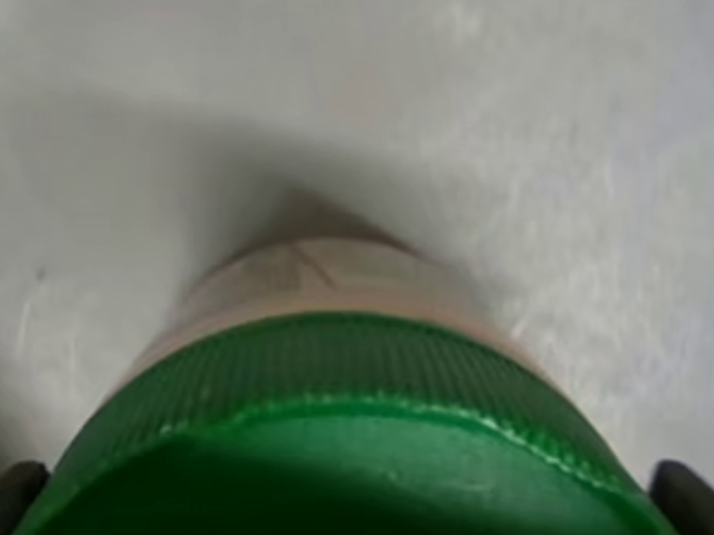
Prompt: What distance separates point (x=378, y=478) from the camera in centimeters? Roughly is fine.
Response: I'd say 6 centimeters.

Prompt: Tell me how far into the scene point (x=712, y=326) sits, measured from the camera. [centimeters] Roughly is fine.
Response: Depth: 15 centimeters.

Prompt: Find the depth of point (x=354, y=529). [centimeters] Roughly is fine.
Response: The depth is 6 centimeters.

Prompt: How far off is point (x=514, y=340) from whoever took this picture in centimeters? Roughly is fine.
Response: The depth is 15 centimeters.

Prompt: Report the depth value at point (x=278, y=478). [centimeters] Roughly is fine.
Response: Close to 6 centimeters.

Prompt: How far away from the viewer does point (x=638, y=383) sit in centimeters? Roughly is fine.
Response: 15 centimeters, roughly.

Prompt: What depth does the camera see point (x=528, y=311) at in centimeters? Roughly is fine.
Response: 15 centimeters, roughly.

